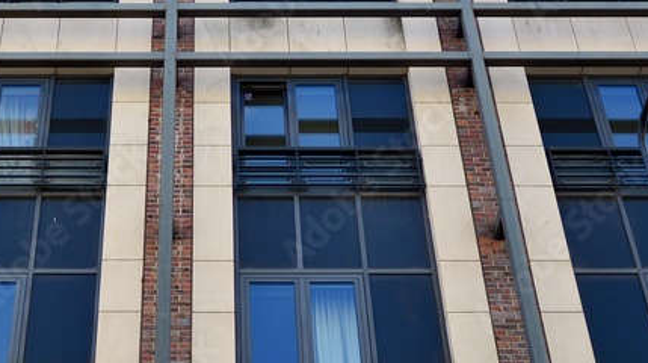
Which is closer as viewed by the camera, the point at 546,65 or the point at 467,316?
the point at 467,316

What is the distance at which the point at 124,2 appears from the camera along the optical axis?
17.0 meters

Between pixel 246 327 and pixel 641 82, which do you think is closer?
pixel 246 327

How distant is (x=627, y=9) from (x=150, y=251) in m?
8.60

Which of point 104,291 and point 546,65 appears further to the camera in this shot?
point 546,65

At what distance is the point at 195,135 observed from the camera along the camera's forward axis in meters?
15.5

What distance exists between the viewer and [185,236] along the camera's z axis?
568 inches

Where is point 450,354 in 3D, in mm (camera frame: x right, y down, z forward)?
(1574, 2171, 13912)

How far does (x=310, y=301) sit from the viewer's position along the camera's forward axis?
14374 mm

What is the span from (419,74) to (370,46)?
0.90 meters

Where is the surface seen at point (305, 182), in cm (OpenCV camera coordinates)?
(-27, 1, 1557)

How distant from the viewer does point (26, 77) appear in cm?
1621

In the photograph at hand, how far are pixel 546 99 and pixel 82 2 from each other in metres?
7.44

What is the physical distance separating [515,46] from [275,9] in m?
3.77

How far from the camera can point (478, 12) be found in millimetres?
17040

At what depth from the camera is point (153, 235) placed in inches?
565

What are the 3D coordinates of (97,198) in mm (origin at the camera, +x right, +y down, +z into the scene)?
(-3203, 250, 15022)

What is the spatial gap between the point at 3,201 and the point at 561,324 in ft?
25.3

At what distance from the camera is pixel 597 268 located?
15.1m

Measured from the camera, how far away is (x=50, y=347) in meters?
13.5

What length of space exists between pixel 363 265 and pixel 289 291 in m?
1.09
